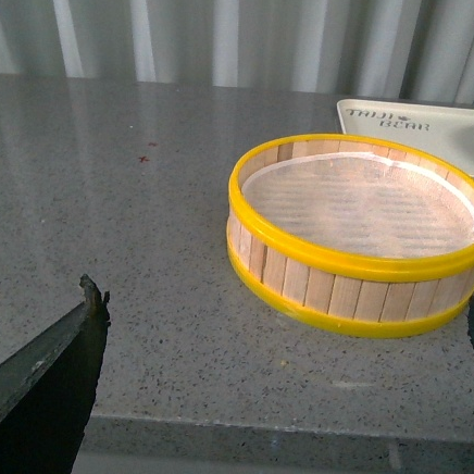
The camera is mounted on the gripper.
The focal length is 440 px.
Prompt: Relative to the gripper, how far over to the left or right is the yellow-rimmed wooden steamer basket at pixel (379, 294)?
Response: Right by 7.9 cm.

Prompt: How far in the gripper's pointing direction does the yellow-rimmed wooden steamer basket lie beyond the fingertips?
Response: 14.2 cm.

